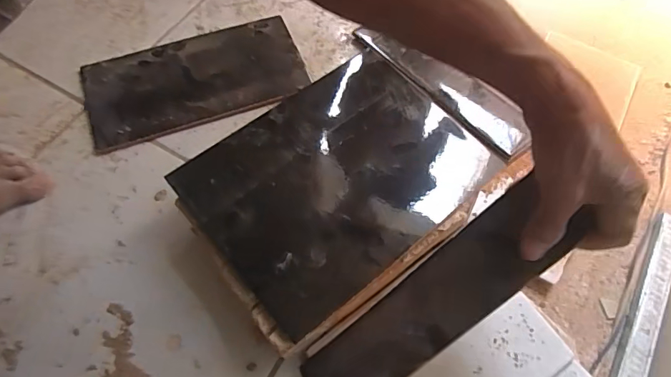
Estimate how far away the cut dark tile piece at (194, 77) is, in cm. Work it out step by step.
Opposite edges: (85, 110), (299, 54)
Actual size ≈ 31.2 cm
Size in the image = √((299 - 85)² + (110 - 54)²) = 221 px
Focal length ≈ 450 px
Depth = focal length × actual size / size in the image = 450 × 31.2 / 221 = 63.5 cm
